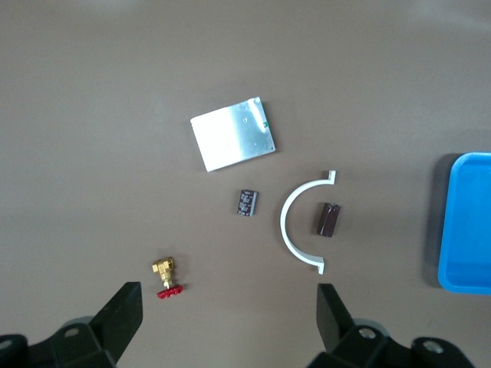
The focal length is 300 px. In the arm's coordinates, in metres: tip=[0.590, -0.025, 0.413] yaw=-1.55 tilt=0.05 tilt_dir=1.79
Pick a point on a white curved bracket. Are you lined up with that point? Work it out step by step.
White curved bracket: pixel (312, 260)
Where the gripper would land: (253, 199)
Error right in the image ≈ 0.111 m
Error up in the image ≈ -0.121 m
Image right, in the arm's axes = (cos(yaw), sin(yaw)) = (cos(-1.55), sin(-1.55)) = (0.021, -1.000)
Image up, in the arm's axes = (-sin(yaw), cos(yaw)) = (1.000, 0.021)
Move = error right × image right + error up × image up = 0.111 × (0.021, -1.000) + (-0.121) × (1.000, 0.021) = (-0.119, -0.114) m
New position = tip + move = (0.590, -0.025) + (-0.119, -0.114) = (0.471, -0.139) m
Distance to move = √((-0.119)² + (-0.114)²) = 0.165 m
Lined up (within 0.02 m)? 0.165 ≥ 0.02, so no
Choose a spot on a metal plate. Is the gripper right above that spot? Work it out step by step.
Metal plate: pixel (232, 134)
Where the gripper would land: (253, 199)
Error right in the image ≈ -0.034 m
Error up in the image ≈ 0.120 m
Image right, in the arm's axes = (cos(yaw), sin(yaw)) = (cos(-1.55), sin(-1.55)) = (0.021, -1.000)
Image up, in the arm's axes = (-sin(yaw), cos(yaw)) = (1.000, 0.021)
Move = error right × image right + error up × image up = -0.034 × (0.021, -1.000) + 0.120 × (1.000, 0.021) = (0.119, 0.037) m
New position = tip + move = (0.590, -0.025) + (0.119, 0.037) = (0.709, 0.012) m
Distance to move = √(0.119² + 0.037²) = 0.125 m
Lined up (within 0.02 m)? 0.125 ≥ 0.02, so no
